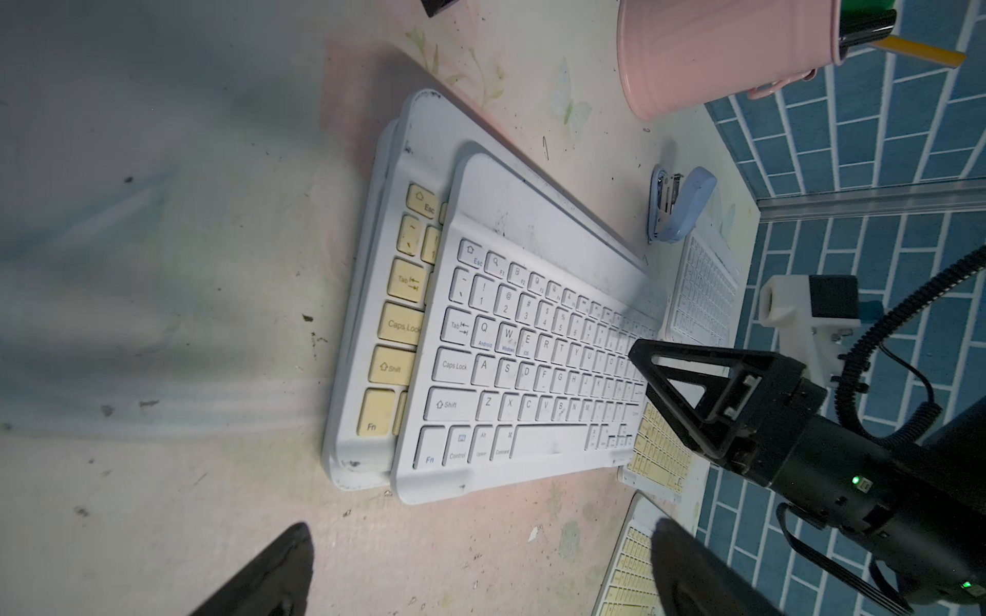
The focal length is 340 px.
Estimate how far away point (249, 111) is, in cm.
11.4
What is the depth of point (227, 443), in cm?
12.4
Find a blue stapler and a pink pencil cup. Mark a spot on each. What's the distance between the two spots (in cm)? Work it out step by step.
Blue stapler: at (681, 205), depth ≈ 29.2 cm
Pink pencil cup: at (710, 53), depth ≈ 21.6 cm
Offset in the image plane ≈ 6.9 cm
Depth offset = 29.2 − 21.6 = 7.6 cm
Total distance = √(offset in the image plane² + depth offset²) = √(6.9² + 7.6²) = 10.3 cm
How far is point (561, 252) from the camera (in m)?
0.196
